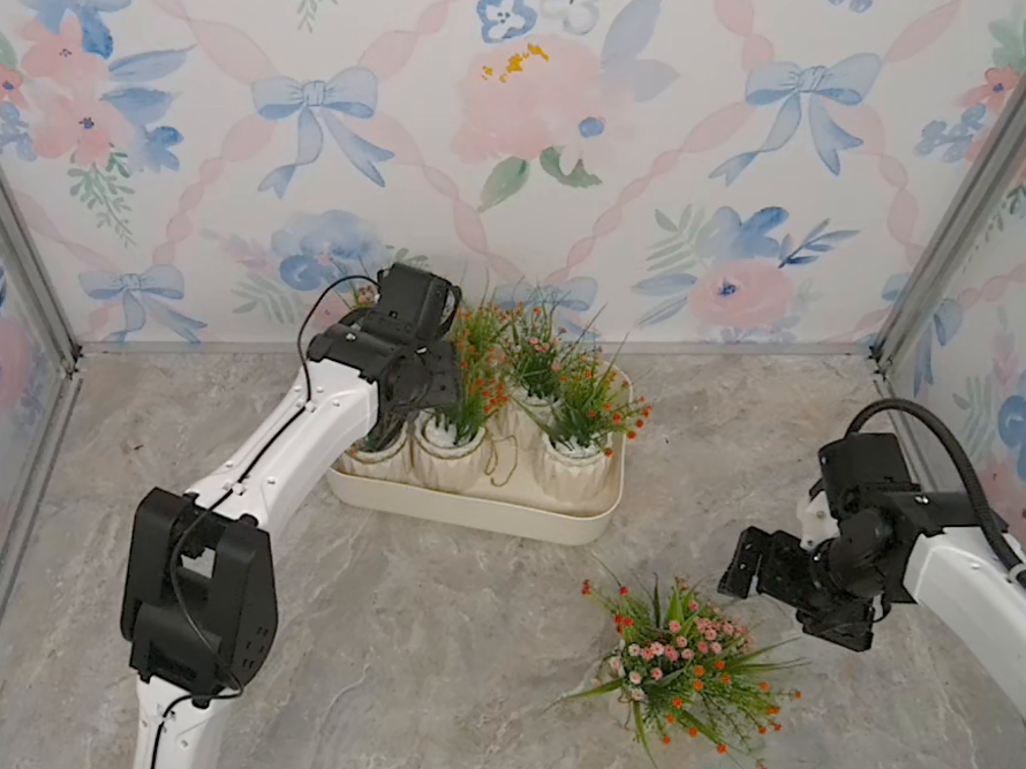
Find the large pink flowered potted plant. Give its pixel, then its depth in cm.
(687, 669), 76.3 cm
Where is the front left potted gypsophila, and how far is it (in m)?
(591, 398), 0.983 m
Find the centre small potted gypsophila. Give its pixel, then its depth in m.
(534, 349), 1.036 m
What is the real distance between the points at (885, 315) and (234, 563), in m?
1.07
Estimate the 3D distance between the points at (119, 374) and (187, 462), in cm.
20.7
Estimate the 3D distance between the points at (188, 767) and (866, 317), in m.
1.10
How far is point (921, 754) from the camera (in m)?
0.88
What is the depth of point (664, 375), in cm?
121.7
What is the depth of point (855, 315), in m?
1.24
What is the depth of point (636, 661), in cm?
78.6
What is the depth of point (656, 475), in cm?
109.9
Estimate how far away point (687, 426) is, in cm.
115.6
